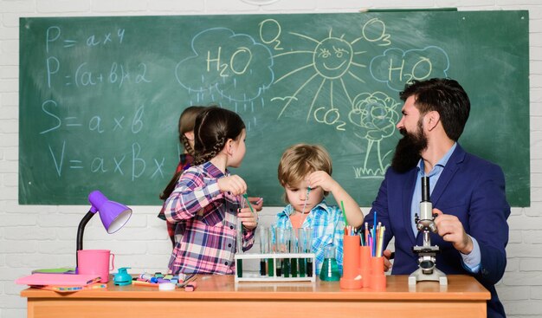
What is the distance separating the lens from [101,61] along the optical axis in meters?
3.97

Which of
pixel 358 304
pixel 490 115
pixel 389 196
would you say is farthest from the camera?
pixel 490 115

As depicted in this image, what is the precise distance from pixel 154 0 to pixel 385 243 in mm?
2163

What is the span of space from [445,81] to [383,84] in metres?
1.15

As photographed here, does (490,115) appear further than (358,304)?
Yes

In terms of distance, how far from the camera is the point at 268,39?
391 cm

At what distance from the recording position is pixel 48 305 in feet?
6.70

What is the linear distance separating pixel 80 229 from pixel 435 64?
92.9 inches

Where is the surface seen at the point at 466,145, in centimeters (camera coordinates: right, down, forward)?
(110, -8, 379)

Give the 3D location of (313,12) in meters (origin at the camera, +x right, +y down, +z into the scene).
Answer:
(0.25, -0.85, 3.89)

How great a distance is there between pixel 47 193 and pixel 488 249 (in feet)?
8.91

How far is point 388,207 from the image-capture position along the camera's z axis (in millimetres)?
2680

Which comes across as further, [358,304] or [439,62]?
[439,62]

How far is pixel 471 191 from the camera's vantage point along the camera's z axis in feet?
7.96

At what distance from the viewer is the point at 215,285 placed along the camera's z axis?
208cm

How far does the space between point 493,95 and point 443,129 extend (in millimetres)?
1315

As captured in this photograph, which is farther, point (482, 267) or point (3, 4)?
point (3, 4)

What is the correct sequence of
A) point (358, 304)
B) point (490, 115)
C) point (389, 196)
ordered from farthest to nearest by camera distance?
1. point (490, 115)
2. point (389, 196)
3. point (358, 304)

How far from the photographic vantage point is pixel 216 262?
2674 mm

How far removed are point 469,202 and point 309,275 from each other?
706 millimetres

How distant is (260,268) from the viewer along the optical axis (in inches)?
84.1

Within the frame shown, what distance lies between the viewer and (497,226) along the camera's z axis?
228 cm

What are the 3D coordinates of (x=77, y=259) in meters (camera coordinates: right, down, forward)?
(-0.64, 0.33, 2.21)
